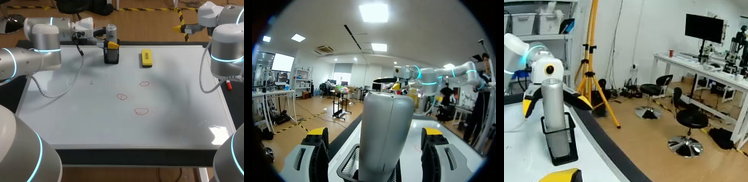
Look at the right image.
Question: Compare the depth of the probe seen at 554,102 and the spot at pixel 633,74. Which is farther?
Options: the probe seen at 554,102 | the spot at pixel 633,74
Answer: the spot at pixel 633,74

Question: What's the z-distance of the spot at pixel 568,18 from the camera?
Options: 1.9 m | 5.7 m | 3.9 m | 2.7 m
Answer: 1.9 m

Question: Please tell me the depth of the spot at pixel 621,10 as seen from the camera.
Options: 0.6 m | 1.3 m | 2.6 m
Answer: 2.6 m

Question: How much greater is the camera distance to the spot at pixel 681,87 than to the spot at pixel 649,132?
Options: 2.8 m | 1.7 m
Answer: 1.7 m

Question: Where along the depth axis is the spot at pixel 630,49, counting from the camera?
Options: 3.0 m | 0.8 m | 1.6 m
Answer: 3.0 m

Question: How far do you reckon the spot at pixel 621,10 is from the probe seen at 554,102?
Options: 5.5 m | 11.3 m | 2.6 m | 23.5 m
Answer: 2.6 m

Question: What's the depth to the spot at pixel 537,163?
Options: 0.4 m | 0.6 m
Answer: 0.4 m

